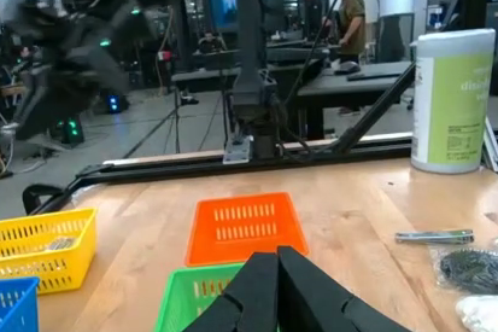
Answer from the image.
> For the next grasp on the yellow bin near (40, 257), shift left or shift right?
left
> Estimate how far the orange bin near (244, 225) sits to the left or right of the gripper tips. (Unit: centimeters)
left: 0.4
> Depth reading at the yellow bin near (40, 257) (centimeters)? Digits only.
40.2
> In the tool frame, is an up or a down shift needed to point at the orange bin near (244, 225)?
down
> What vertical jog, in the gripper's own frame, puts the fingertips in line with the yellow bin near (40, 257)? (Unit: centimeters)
down: 14.6
